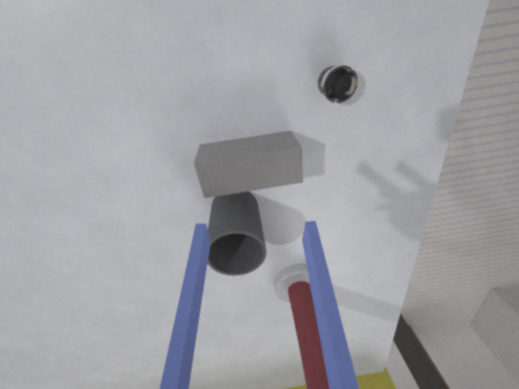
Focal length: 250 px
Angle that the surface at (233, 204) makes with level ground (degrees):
89 deg
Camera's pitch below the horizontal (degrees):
58 deg
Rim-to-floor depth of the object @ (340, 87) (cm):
2.6 cm
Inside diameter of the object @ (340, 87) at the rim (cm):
3.3 cm
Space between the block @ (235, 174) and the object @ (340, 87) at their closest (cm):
5.3 cm
